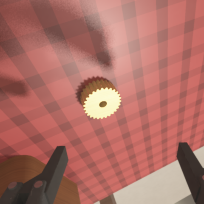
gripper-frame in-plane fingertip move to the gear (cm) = left 2.5, then up 2.1
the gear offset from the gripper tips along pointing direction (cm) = 6.3
